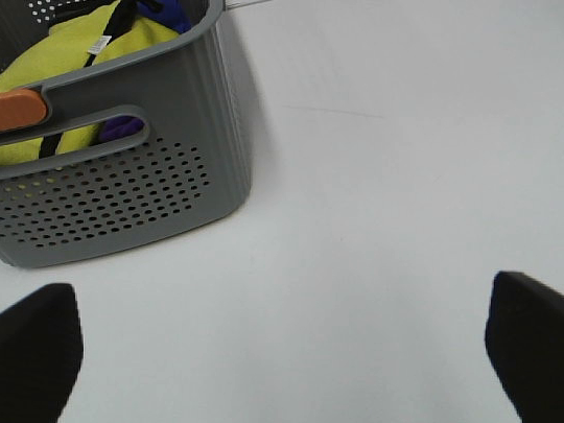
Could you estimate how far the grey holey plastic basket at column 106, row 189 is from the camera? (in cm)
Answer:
37.0 cm
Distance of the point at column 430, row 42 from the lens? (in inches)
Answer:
22.1 in
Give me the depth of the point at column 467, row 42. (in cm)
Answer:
55.3 cm
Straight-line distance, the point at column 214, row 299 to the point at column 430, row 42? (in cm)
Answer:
36.9 cm
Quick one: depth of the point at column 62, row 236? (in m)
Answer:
0.403 m
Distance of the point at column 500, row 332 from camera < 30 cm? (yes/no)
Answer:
Yes
